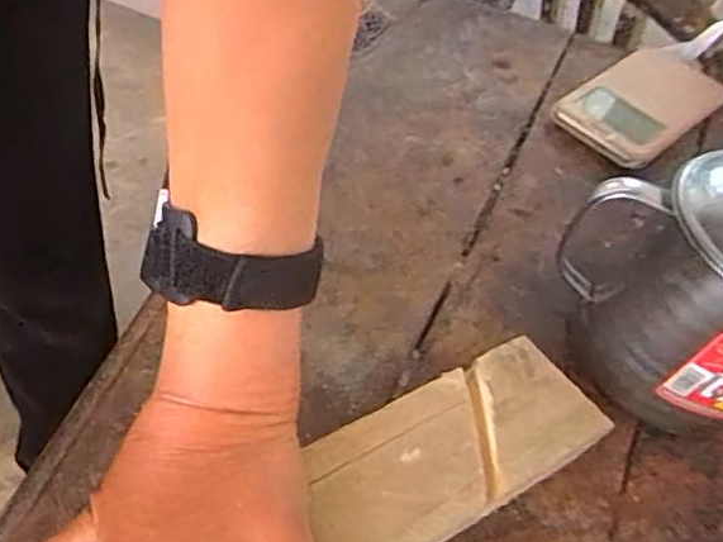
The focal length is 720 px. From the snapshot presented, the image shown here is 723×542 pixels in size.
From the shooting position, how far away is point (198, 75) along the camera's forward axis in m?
0.221

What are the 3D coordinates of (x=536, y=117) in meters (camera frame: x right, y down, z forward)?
(0.120, -0.112, 0.567)

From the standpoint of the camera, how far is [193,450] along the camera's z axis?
265mm

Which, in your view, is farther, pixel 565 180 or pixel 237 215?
pixel 565 180

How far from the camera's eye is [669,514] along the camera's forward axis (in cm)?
38.4

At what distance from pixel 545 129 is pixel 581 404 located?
0.832ft

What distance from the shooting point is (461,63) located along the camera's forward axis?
0.588m

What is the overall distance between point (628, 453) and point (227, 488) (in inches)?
8.89

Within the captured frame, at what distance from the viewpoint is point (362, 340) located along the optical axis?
0.399 metres

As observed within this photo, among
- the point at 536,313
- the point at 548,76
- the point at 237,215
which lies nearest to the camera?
the point at 237,215

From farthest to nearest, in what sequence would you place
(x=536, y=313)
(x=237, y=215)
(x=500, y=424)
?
(x=536, y=313)
(x=500, y=424)
(x=237, y=215)

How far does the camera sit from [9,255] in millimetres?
583

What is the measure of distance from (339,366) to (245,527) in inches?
5.55

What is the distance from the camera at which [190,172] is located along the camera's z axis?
240mm

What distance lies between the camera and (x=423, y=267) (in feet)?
1.454

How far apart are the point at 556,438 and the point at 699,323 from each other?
0.082m

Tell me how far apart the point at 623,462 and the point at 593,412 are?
0.051m

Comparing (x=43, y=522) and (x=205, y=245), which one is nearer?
(x=205, y=245)

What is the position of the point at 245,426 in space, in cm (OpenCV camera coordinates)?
(-4.7, 6.1, 27.6)

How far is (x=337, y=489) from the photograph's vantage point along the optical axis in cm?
30.2

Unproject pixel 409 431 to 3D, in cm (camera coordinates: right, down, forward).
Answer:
(1.8, 7.1, 32.8)

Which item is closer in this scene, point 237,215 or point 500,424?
point 237,215

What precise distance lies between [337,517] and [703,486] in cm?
20.3
